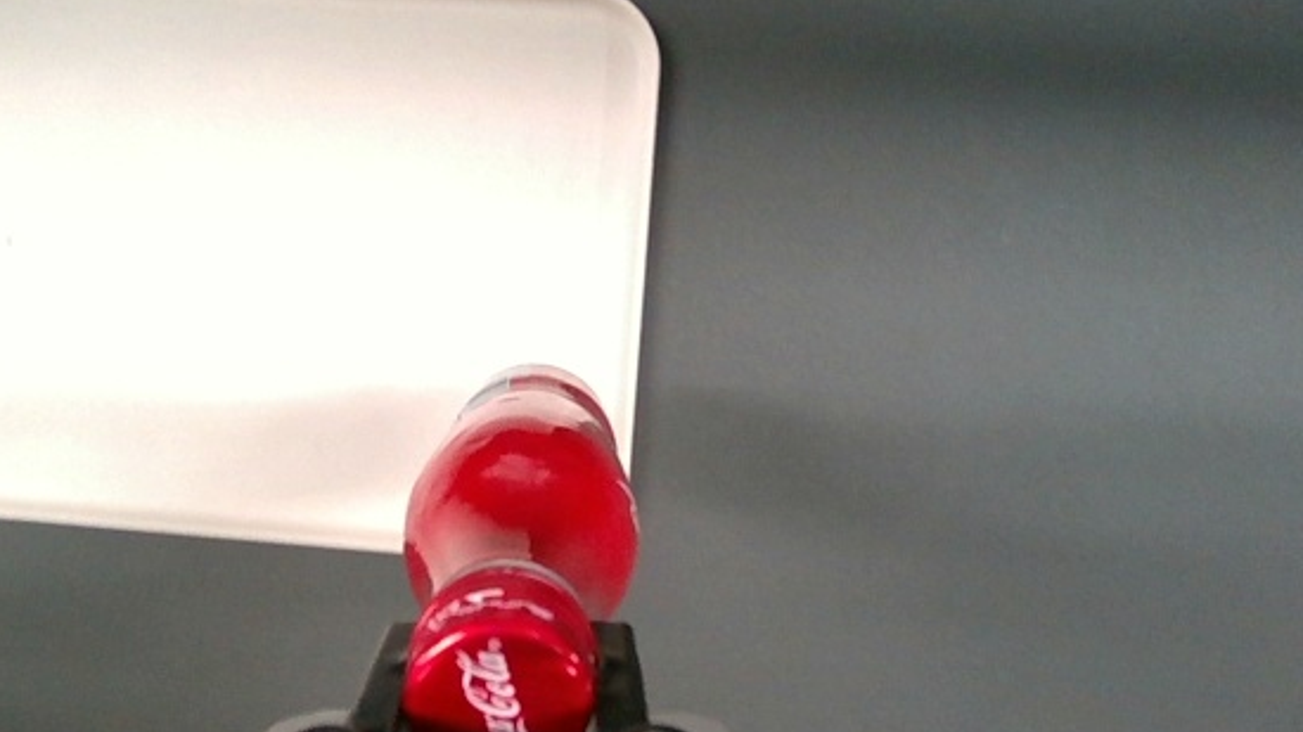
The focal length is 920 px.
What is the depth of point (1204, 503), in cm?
42.8
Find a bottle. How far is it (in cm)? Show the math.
Location: (522, 536)
Endpoints: (407, 575), (628, 578)
Apparent size = √((628 − 407)² + (578 − 575)²) = 221 px
Real size ≈ 4.3 cm
Depth = focal length × real size / apparent size = 920 × 4.3 / 221 = 17.9 cm
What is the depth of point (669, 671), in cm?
45.3
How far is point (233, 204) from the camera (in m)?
0.43
